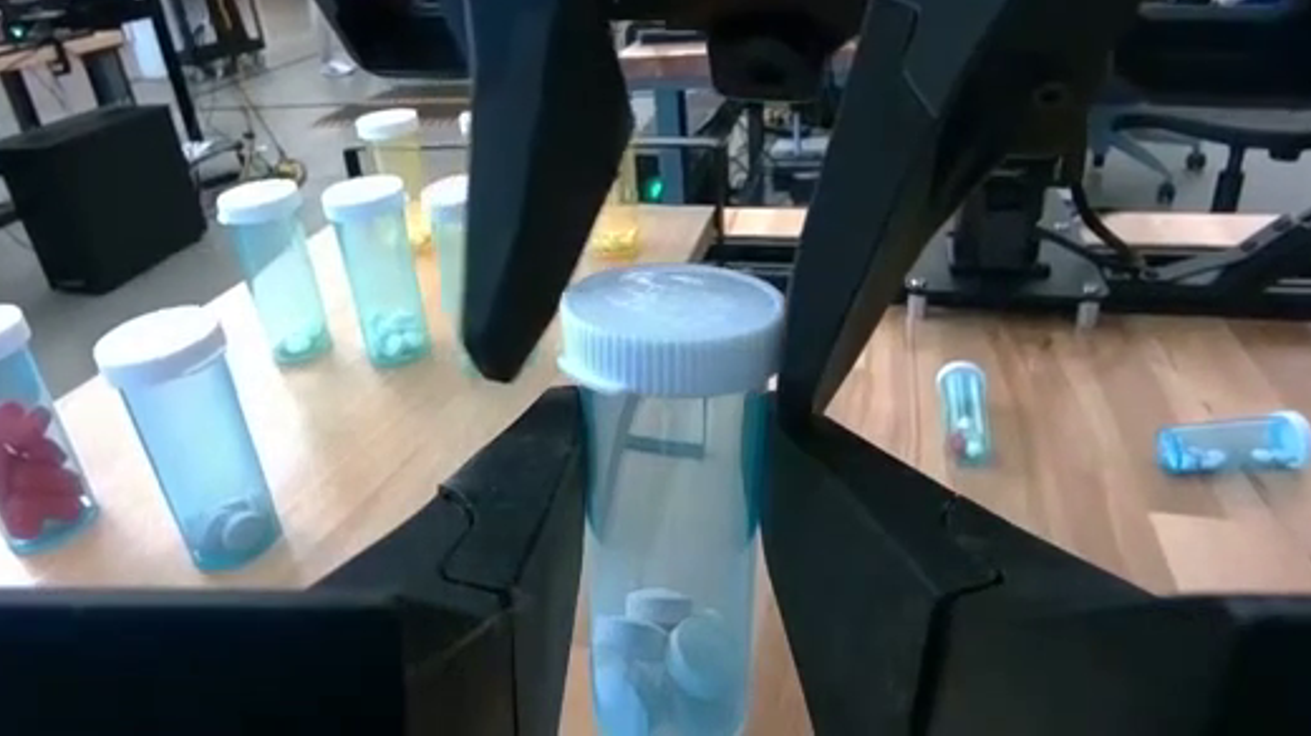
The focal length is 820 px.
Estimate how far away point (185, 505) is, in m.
0.190
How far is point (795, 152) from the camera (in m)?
2.534
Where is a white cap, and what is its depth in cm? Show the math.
Position in the image: (671, 328)
Edge pixels: (563, 331), (780, 331)
Apparent span = 780 - 563 = 217 px
Real span: about 2.6 cm
Depth = focal length * real span / apparent span = 820 * 2.6 / 217 = 9.8 cm
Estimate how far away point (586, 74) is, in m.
0.119
